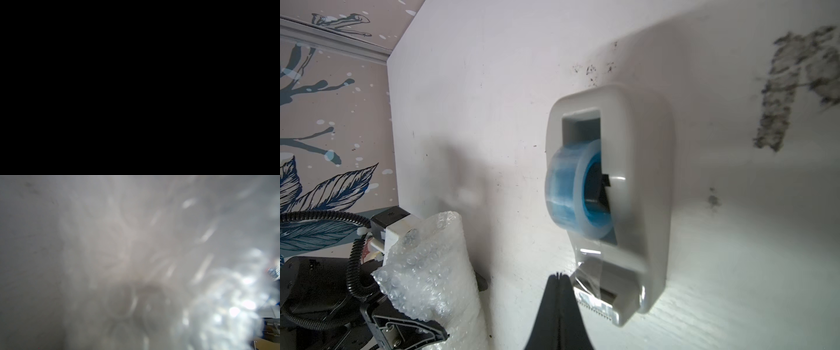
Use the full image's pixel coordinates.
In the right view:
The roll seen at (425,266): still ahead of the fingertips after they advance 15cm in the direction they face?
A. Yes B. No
B.
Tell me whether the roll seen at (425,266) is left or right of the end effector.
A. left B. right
A.
